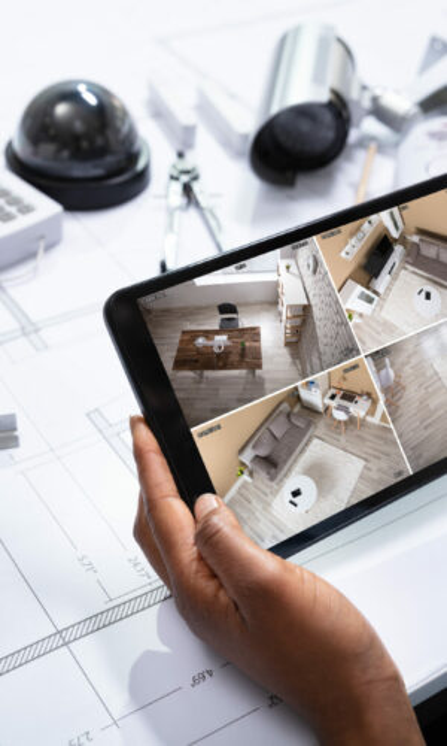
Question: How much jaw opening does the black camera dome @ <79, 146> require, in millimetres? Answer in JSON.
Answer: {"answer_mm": 115}

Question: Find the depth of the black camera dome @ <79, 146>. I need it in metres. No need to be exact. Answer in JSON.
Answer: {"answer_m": 0.90}

